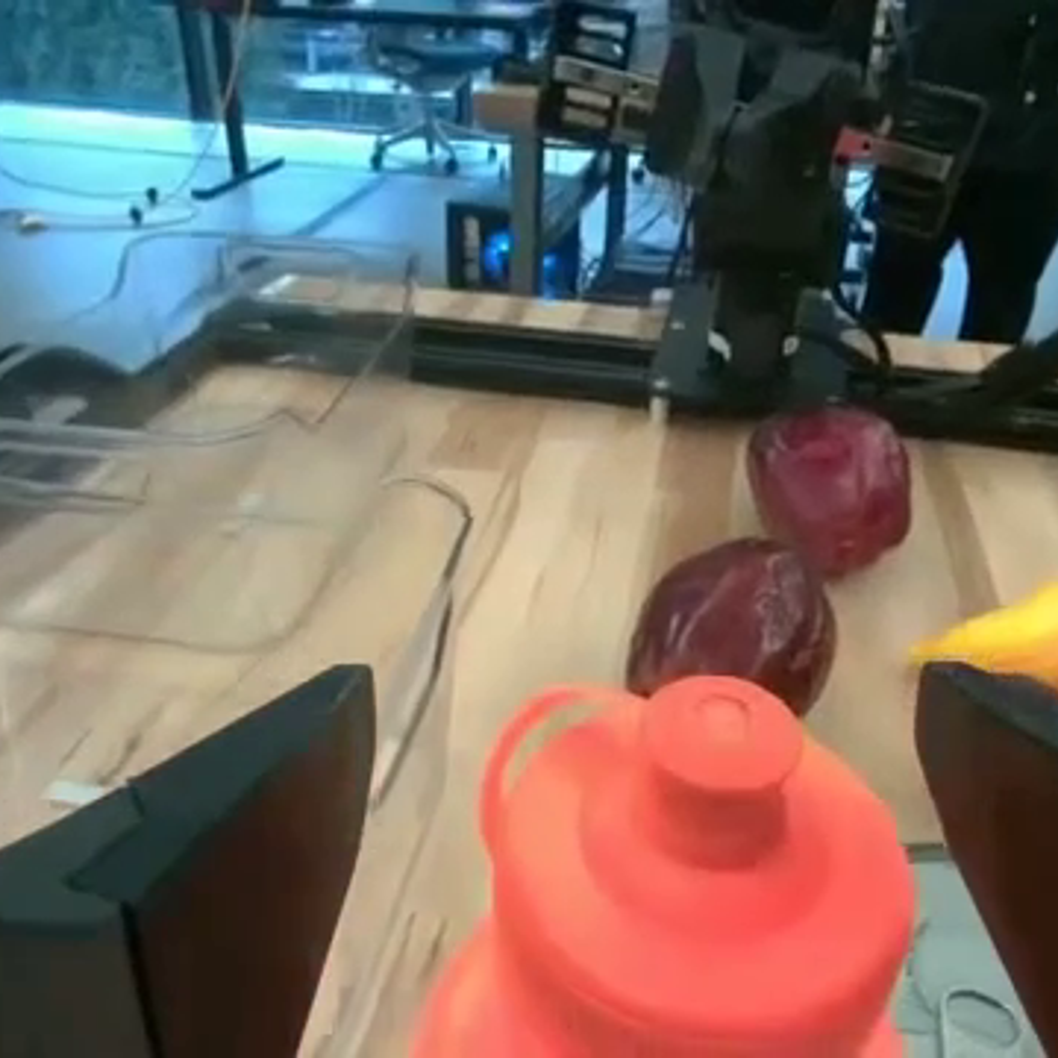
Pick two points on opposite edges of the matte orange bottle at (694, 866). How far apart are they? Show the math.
Real size ≈ 4.6 cm
Endpoints: (492, 866), (906, 866)
Apparent size = 906 − 492 = 414 px
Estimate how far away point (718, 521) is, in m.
0.507
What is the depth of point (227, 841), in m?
0.069
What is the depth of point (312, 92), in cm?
422.7
